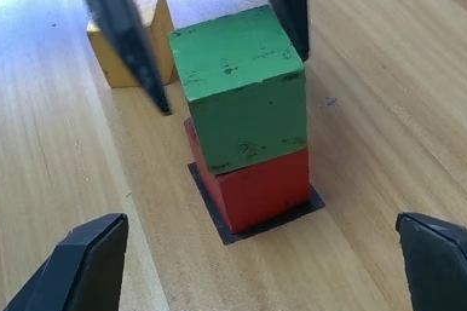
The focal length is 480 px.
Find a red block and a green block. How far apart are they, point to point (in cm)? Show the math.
Red block: pixel (260, 191), depth ≈ 19.7 cm
Green block: pixel (241, 70), depth ≈ 15.7 cm
Offset across the image ≈ 4.0 cm
Depth offset = 19.7 - 15.7 = 4.0 cm
Distance = sqrt(offset across the image^2 + depth offset^2) = sqrt(4.0^2 + 4.0^2) = 5.7 cm
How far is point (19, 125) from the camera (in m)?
0.280
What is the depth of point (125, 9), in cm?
16.9
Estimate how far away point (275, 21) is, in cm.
16.9
